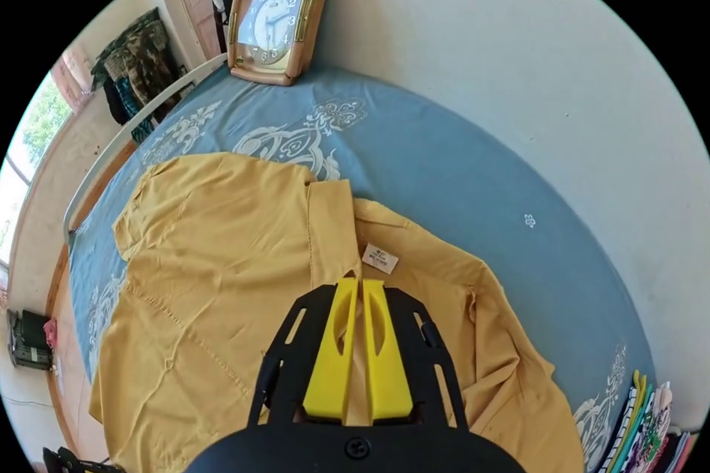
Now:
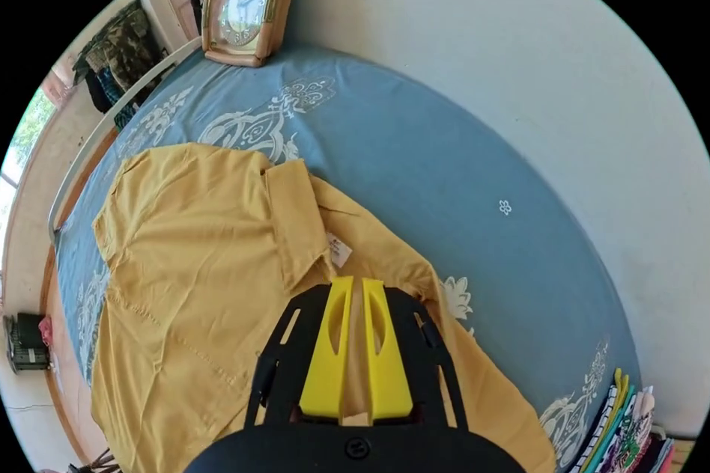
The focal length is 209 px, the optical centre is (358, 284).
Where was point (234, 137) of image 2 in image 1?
[271, 150]
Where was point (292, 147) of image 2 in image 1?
[332, 162]
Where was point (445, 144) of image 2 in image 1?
[473, 164]
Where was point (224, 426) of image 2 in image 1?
hidden
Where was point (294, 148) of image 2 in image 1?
[334, 163]
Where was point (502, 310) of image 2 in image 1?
[534, 315]
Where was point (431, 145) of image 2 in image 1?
[461, 165]
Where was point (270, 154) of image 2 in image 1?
[311, 167]
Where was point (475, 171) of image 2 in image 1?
[501, 188]
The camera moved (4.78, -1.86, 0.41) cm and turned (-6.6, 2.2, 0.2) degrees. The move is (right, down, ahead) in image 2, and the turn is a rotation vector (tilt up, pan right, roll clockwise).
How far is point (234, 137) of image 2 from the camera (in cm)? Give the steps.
In image 1: (271, 150)
Lens distortion: too large to triangulate
Depth ≈ 26.8 cm
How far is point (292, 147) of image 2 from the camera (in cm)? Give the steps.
In image 1: (332, 162)
Lens distortion: too large to triangulate
Depth ≈ 26.4 cm
